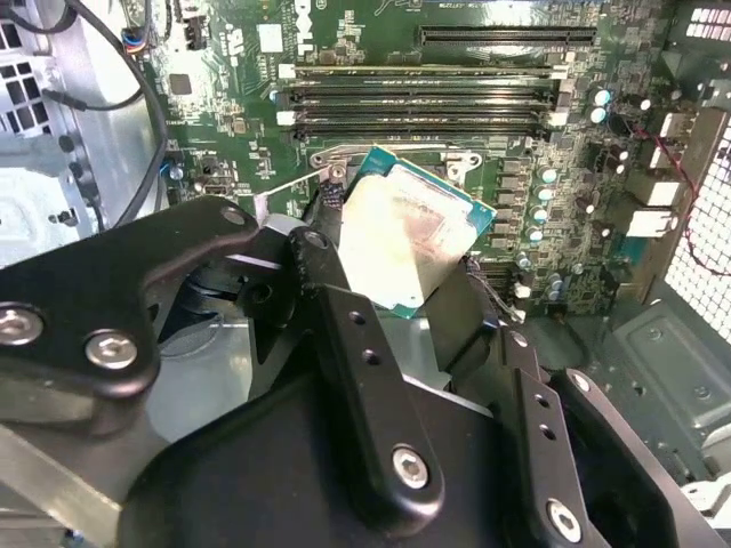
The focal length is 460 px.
Please verify whether the lens is less than 30 cm from the cpu located at <410, 242>. (Y/N)
Y
Please verify whether the lens is less than 5 cm from the point at <479, 432>. (Y/N)
N
Please verify whether the lens is less than 10 cm from the point at <721, 315>. (Y/N)
N
